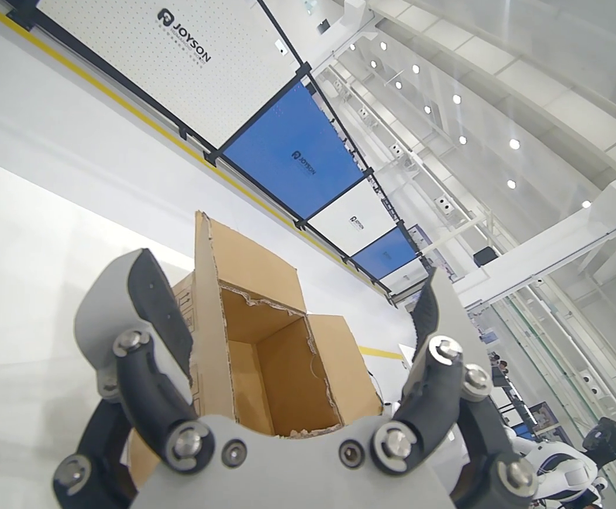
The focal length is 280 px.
Which one is closer to the lens, the point at [566, 211] or the box located at [276, 357], in this image? The box located at [276, 357]
farther from camera: the point at [57, 136] or the point at [524, 129]? The point at [524, 129]
Depth to the point at [299, 96], please. Use meters. 2.31 m
Going by depth from the camera, is the point at [520, 143] the nearer one relative to the point at [235, 453]? Answer yes or no. No
Is the point at [138, 5] more distant from the camera than 2.5 m? Answer yes or no. No
